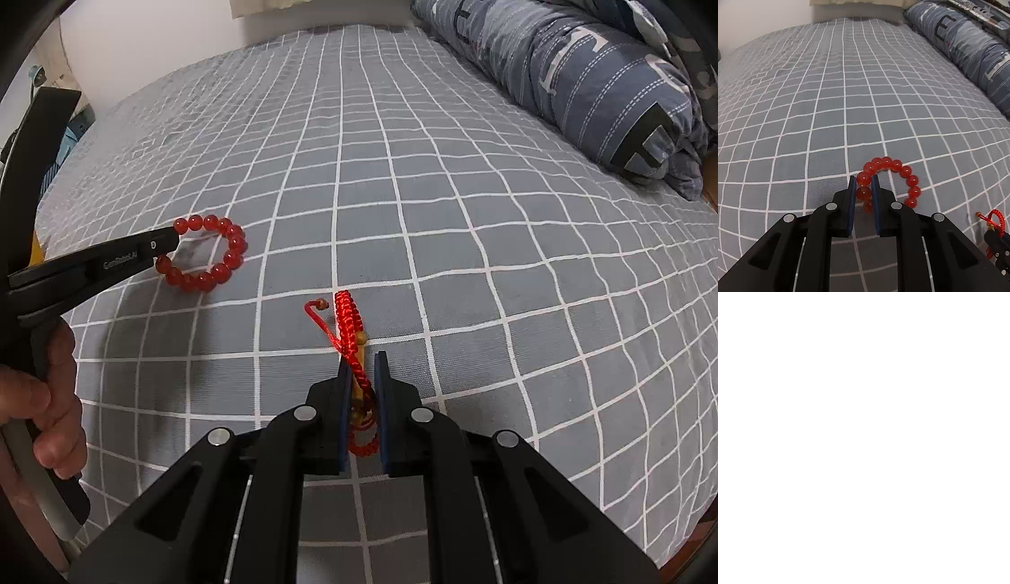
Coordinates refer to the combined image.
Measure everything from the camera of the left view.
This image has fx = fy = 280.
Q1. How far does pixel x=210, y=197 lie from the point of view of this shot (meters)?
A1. 0.237 meters.

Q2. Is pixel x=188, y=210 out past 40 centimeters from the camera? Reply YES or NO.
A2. NO

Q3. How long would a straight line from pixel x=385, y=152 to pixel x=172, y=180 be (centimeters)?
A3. Straight line: 27.3 centimeters.

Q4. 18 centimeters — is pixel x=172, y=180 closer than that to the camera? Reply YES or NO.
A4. NO

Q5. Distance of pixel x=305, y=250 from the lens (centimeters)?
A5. I'd say 18.8 centimeters.

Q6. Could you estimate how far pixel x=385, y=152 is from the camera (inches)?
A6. Close to 10.0 inches.

